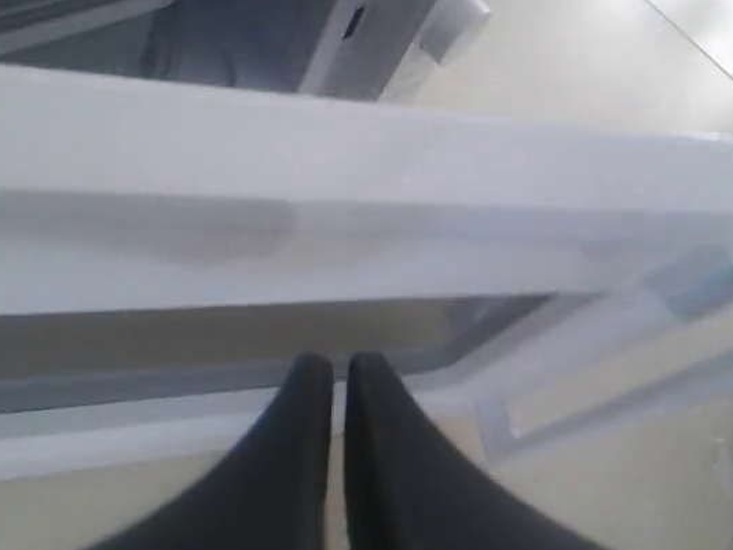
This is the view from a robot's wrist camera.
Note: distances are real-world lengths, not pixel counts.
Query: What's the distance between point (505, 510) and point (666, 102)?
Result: 62.7 cm.
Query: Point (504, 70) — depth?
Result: 56.3 cm.
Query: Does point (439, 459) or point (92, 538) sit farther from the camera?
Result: Point (92, 538).
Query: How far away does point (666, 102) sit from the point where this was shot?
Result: 61.4 cm.
